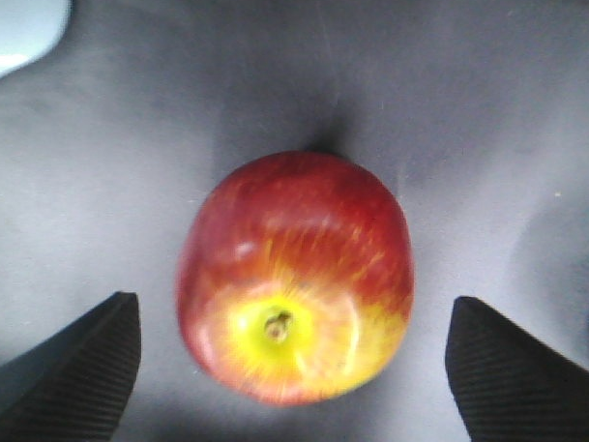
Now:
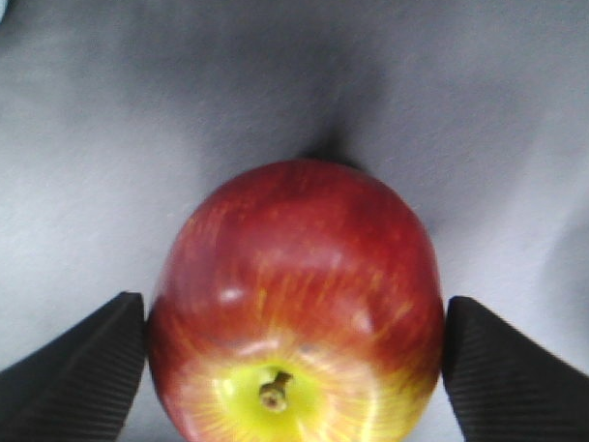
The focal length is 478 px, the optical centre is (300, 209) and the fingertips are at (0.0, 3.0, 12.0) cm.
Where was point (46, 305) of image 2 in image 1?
[78, 280]
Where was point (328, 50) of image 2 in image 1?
[328, 65]
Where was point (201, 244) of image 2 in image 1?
[221, 209]
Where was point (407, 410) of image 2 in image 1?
[381, 340]
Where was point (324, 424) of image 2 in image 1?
[316, 350]
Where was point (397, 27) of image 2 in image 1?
[386, 47]
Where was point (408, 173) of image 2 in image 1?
[394, 167]
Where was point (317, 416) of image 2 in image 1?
[311, 345]
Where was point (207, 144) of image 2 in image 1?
[225, 141]
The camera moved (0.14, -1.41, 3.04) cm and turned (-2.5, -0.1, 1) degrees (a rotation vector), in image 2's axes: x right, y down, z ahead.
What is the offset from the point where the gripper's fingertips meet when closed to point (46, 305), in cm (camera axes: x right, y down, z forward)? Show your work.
Match in image 1: (78, 280)
Lens distortion: small
Corrected for the turn = (78, 280) rotated by (2.5, 0.1, -1) degrees = (81, 263)
Parallax in y = 263 − 305 = -42 px
Pixels from centre = 263 − 209 = 54 px
Depth = (focal length × move down − pixels from centre × move ahead) / parallax = (478 × (-1.41) − 54 × 3.04) / (-42) = (-673.98 − 164.16) / (-42) = -838.14 / (-42) = 20.0 cm
Right of the camera = (x − centre x) × depth / focal length = (46 − 300) × 20.0 / 478 = -10.6 cm
Down from the camera = (y − centre y) × depth / focal length = (305 − 209) × 20.0 / 478 = 4.0 cm
From the fingertips = (right, down, depth) − fingertips = (-10.6, 4.0, 20.0) − (0.0, 3.0, 12.0) = (-10.6, 1.0, 8.0) cm
If I closed now, would that point be between the fingertips? no
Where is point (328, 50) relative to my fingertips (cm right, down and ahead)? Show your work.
Match in image 1: (328, 65)
Lens distortion: small
Corrected for the turn = (328, 65) rotated by (2.5, 0.1, -1) degrees = (327, 41)
Parallax in y = 41 − 50 = -9 px, too small to triangulate
Estimated depth ≈ 15.9 cm
Right of the camera = (x − centre x) × depth / focal length = (328 − 300) × 15.9 / 478 = 0.9 cm
Down from the camera = (y − centre y) × depth / focal length = (50 − 209) × 15.9 / 478 = -5.3 cm
From the fingertips = (right, down, depth) − fingertips = (0.9, -5.3, 15.9) − (0.0, 3.0, 12.0) = (0.9, -8.3, 3.9) cm
If I closed now, would that point be between the fingertips? no
